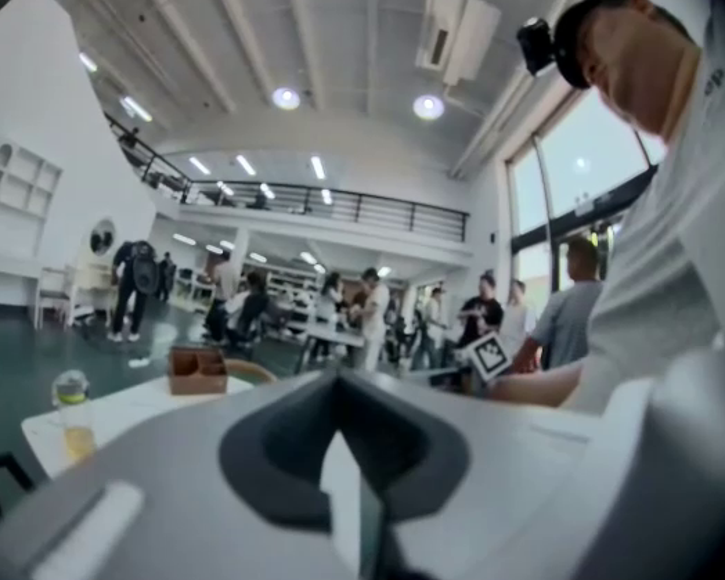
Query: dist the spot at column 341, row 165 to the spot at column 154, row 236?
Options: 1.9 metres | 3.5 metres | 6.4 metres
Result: 6.4 metres
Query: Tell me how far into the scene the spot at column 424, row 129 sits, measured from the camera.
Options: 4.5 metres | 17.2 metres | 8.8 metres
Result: 4.5 metres
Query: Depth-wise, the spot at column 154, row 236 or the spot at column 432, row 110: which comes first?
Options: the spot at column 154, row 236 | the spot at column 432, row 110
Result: the spot at column 432, row 110
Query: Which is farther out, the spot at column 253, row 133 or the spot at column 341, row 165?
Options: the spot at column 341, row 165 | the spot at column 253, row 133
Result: the spot at column 341, row 165
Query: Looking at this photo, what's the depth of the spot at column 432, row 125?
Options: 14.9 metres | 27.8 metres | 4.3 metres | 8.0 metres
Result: 4.3 metres
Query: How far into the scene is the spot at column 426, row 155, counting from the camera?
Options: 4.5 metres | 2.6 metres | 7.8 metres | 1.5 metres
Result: 4.5 metres
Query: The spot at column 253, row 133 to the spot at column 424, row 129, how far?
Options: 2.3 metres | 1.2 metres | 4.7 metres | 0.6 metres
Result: 4.7 metres
